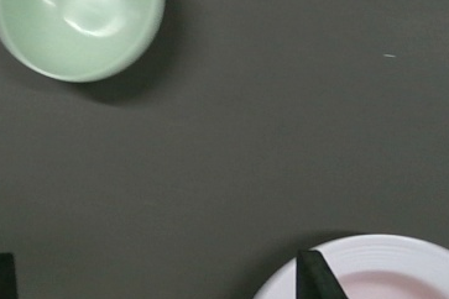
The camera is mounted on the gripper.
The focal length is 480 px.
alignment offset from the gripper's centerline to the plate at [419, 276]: right 19.1 centimetres / down 9.2 centimetres
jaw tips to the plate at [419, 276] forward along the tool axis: 19.9 centimetres
